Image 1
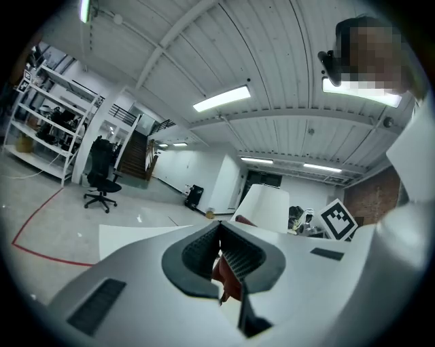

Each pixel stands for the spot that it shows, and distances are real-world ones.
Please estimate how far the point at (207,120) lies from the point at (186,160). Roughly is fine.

8 ft

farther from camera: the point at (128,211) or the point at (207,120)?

the point at (207,120)

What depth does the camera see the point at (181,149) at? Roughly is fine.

17 ft

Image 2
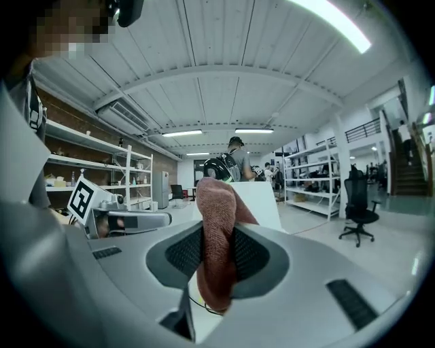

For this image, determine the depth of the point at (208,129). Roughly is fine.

10 ft

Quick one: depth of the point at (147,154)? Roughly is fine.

12 ft

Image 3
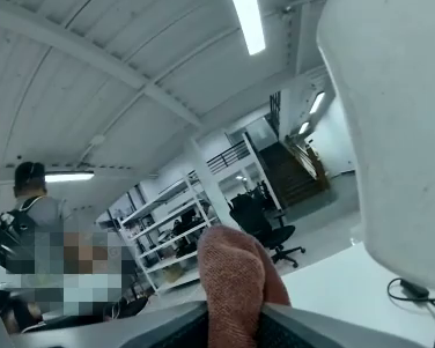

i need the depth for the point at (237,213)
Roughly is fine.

8 ft

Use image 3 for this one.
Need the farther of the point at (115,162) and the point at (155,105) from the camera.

the point at (115,162)

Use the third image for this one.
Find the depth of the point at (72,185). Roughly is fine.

10 ft

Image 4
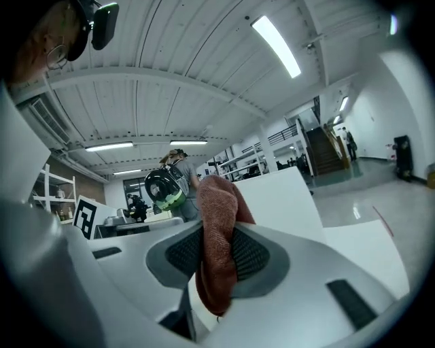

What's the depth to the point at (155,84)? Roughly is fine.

4 ft

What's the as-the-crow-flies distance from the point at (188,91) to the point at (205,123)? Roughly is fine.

4 ft

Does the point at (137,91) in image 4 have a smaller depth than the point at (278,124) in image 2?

yes

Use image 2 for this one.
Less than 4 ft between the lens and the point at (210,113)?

no

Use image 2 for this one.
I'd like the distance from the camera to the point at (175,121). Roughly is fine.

9 ft

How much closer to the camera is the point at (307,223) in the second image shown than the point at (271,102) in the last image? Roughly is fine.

2 ft

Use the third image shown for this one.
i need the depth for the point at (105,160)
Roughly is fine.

10 ft

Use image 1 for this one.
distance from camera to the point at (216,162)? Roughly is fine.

12 ft

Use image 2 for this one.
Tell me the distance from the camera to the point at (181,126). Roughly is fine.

10 ft

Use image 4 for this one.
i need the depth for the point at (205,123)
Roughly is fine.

9 ft

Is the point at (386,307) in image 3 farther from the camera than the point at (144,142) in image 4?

no

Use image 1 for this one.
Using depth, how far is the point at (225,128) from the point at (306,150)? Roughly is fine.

8 ft

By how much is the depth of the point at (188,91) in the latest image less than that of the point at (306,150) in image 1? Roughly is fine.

3 ft

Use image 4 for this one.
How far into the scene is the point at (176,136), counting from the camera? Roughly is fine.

10 ft

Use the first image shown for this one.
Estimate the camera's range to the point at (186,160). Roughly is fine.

15 ft

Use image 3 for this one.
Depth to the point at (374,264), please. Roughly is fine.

1 ft

